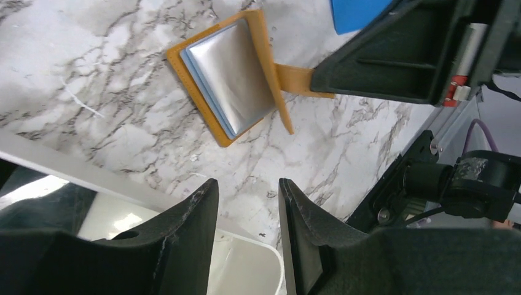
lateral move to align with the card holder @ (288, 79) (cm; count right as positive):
3
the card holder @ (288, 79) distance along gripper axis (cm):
9
